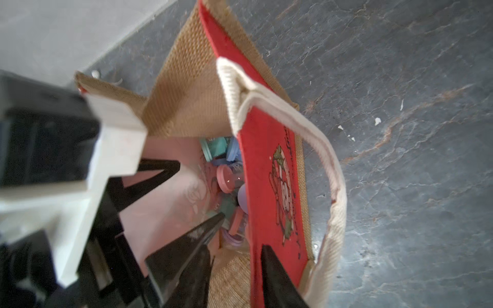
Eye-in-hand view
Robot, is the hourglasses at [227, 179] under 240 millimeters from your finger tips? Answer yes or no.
Yes

